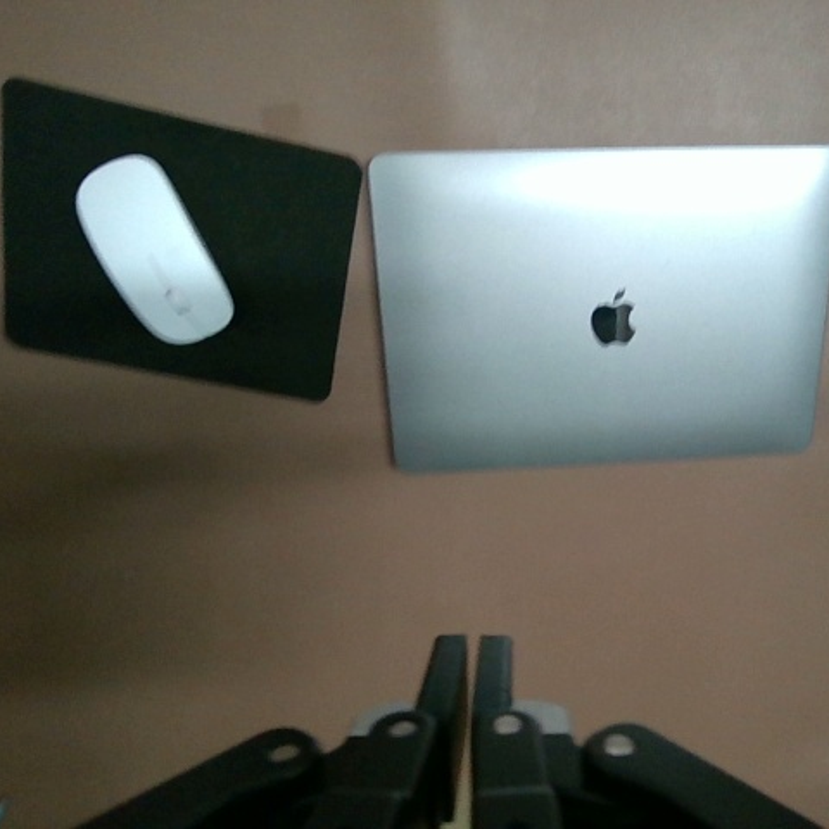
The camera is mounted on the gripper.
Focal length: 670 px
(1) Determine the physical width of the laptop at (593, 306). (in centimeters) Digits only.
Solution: 21
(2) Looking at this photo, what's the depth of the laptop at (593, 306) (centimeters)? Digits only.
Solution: 45
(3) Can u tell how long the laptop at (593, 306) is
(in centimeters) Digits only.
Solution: 30
